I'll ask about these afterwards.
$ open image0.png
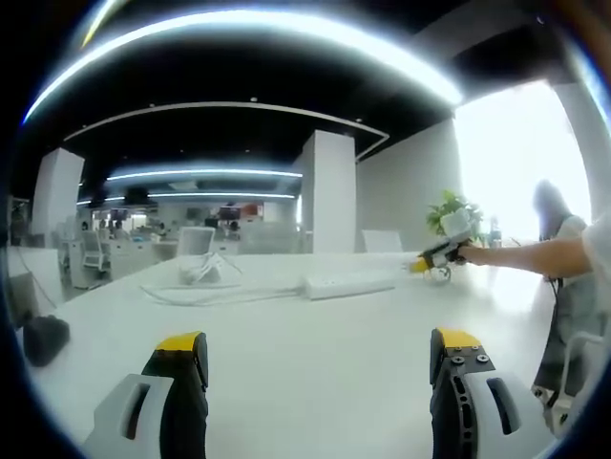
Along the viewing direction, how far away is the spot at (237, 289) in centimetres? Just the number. 36.3
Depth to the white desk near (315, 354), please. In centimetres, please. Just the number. 18.3
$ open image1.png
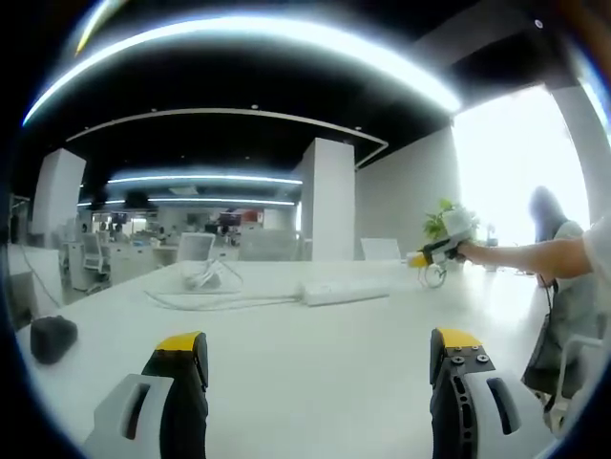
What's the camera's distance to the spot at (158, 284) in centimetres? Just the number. 34.0
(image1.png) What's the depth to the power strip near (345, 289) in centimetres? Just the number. 38.0
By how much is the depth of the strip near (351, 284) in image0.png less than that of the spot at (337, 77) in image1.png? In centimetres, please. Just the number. 154.2
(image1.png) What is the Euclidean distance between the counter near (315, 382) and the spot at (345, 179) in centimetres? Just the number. 350.0
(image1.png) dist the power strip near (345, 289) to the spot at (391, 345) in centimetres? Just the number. 17.3
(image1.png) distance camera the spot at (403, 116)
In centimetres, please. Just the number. 232.7
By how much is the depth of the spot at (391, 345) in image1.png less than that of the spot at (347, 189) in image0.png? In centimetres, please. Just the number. 314.8
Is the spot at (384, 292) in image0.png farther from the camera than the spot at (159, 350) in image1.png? Yes
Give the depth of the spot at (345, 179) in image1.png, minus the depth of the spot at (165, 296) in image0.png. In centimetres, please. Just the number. 313.1
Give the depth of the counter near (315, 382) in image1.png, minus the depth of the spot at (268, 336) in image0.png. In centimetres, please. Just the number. -6.0
